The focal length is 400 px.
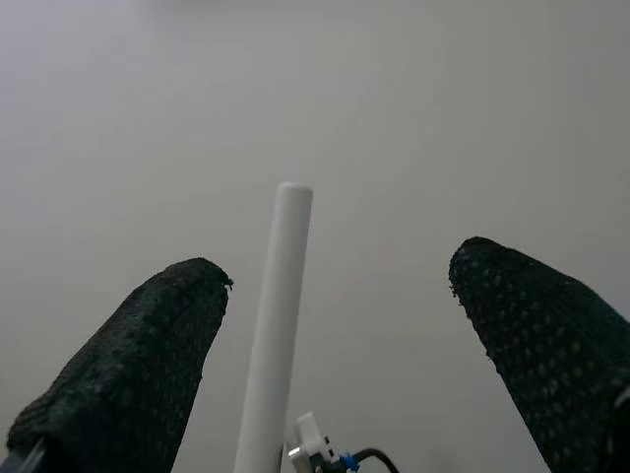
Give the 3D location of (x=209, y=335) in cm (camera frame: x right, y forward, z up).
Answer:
(-2.5, 9.1, -2.3)

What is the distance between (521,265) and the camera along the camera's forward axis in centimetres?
8.2

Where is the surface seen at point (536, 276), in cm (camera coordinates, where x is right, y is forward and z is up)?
(4.2, 7.7, -0.8)

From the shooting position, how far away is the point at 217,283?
96 millimetres

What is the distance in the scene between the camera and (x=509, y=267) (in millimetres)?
82

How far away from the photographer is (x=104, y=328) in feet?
0.223

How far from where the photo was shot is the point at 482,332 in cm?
8.7

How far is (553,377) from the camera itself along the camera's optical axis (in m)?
0.066

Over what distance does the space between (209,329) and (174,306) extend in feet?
0.063

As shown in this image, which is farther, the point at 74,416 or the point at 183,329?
the point at 183,329

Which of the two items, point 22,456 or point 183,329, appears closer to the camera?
point 22,456

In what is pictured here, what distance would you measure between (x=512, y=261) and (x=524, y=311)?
0.047ft

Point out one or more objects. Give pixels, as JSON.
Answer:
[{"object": "upright leg", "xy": [281, 326]}]

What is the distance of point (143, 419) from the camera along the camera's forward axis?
0.061 meters

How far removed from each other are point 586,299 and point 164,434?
7.6 centimetres

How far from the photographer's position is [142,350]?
62 millimetres

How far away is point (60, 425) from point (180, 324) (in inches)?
0.95
